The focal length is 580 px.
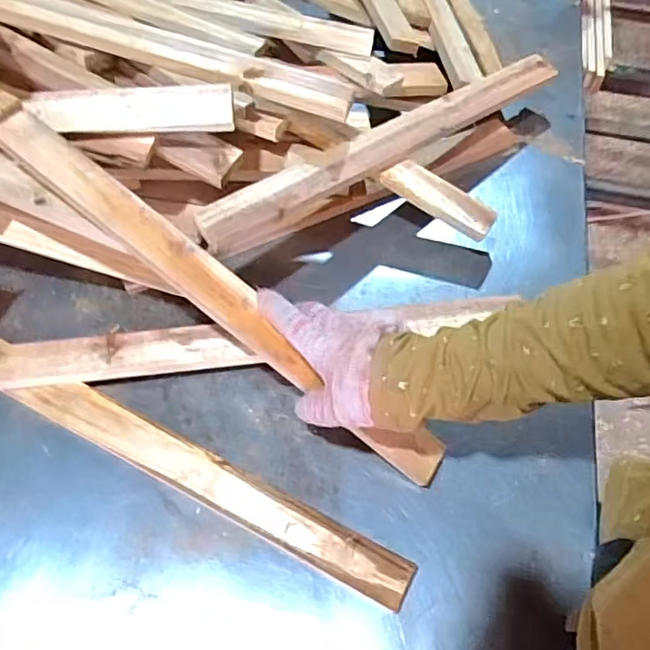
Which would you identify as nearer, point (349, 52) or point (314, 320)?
point (314, 320)

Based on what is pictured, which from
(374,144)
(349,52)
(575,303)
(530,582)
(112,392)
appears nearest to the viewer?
(575,303)

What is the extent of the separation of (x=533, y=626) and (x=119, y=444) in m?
0.361

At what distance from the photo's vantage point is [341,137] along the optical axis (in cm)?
61.8

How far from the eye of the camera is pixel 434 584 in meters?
0.452

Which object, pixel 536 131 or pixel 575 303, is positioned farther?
pixel 536 131

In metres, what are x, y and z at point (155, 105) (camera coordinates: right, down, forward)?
(-0.153, -0.198, 0.524)

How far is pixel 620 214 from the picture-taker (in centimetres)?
162.8

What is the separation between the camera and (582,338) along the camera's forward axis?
0.355 m

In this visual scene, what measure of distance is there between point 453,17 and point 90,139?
54.5 centimetres

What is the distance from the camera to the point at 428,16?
0.790 metres

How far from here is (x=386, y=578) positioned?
441 mm

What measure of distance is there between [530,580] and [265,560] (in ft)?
0.685

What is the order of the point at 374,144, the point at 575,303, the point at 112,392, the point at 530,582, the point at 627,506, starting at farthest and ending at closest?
the point at 374,144, the point at 112,392, the point at 530,582, the point at 627,506, the point at 575,303

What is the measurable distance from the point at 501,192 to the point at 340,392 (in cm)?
38.5

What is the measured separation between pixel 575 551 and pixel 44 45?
67.2 centimetres

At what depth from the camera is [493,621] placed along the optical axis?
43.9 centimetres

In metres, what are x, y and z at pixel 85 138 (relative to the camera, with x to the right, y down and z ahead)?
(-0.213, -0.167, 0.518)

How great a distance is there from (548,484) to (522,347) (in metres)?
0.182

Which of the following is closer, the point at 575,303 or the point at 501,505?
the point at 575,303

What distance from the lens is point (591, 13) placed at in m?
1.242

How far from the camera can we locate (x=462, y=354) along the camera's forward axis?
0.392 metres

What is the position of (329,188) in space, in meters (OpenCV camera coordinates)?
(0.005, -0.132, 0.565)
